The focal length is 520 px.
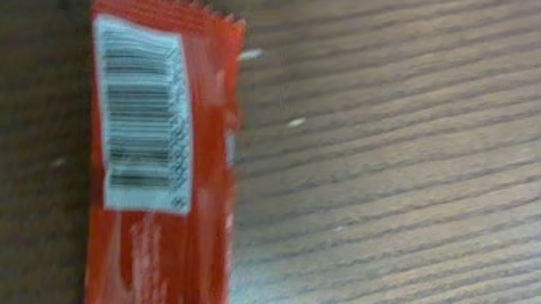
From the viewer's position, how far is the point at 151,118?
0.310 feet

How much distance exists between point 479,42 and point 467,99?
13mm

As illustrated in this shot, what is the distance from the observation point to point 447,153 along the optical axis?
12.9 cm

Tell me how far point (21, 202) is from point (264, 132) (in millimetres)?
52

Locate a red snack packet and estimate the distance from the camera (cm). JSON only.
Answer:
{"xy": [155, 244], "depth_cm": 9.6}

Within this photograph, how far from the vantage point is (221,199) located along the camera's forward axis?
0.099 meters

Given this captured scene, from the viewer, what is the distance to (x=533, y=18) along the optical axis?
13.3 cm

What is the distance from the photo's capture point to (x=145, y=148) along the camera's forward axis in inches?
3.74

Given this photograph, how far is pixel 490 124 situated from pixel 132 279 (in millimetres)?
91

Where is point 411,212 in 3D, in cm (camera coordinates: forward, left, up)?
(12.7, -3.2, -1.4)

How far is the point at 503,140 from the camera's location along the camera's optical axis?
13.4 centimetres

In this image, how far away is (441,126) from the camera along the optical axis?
12.7 centimetres

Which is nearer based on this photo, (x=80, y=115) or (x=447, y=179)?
(x=80, y=115)

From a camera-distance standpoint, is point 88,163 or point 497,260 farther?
point 497,260

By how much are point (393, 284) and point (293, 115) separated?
49mm

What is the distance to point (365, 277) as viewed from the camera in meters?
0.125

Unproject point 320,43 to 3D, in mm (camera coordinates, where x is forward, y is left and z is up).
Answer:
(115, -10, 23)
